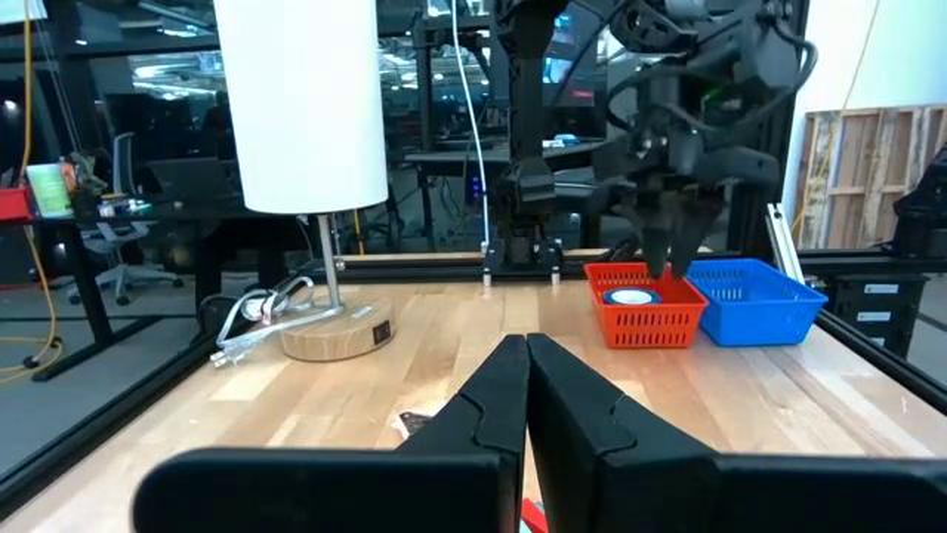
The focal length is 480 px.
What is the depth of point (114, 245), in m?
3.487
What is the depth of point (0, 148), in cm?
246.5
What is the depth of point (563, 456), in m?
0.073
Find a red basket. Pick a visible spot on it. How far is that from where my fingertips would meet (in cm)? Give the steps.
Where the fingertips would meet: pixel (522, 355), depth ≈ 11.0 cm
Red basket: pixel (656, 324), depth ≈ 52.3 cm
Ahead = object depth - fingertip depth = 52.3 - 11.0 = 41.3 cm
Right of the fingertips ≈ 18.5 cm
Down from the fingertips ≈ 4.0 cm
Distance = sqrt(ahead^2 + right^2 + down^2) = sqrt(41.3^2 + 18.5^2 + 4.0^2) = 45.4 cm
